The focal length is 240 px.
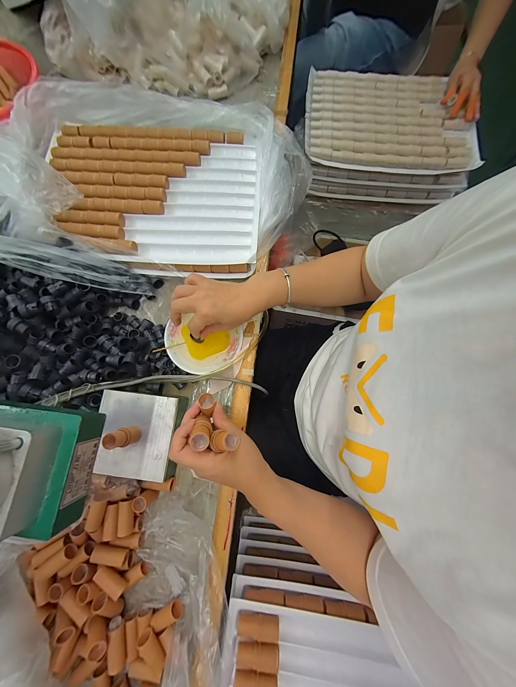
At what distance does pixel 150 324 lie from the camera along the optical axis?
16.94 inches

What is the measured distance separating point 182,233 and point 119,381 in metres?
0.293

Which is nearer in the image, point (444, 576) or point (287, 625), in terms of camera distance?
point (444, 576)

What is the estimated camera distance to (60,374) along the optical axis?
368 millimetres

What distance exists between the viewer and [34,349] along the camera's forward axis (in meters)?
0.375

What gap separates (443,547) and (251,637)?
0.328 metres

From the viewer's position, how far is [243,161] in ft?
1.608

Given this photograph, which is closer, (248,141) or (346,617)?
(346,617)

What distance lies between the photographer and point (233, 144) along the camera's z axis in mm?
498

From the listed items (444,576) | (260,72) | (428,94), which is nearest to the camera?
(444,576)

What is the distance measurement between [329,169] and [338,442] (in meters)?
0.695

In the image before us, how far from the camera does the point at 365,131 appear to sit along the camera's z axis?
0.624 m

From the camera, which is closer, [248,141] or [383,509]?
[383,509]

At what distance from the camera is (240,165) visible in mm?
488

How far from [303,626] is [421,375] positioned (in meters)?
0.405

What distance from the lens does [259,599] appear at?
34.8 cm

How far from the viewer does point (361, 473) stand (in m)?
0.221

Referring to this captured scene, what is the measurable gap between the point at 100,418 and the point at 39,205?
0.394 meters

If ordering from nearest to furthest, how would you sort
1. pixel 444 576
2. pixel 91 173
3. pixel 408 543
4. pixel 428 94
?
pixel 444 576 < pixel 408 543 < pixel 91 173 < pixel 428 94

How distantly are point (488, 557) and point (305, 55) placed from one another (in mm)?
1165

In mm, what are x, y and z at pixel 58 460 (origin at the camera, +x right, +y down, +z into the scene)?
(-161, 94, 191)

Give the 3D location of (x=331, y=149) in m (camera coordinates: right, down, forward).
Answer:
(0.190, -0.503, 0.614)

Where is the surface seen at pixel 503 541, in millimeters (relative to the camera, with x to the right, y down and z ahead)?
(144, 117, 140)
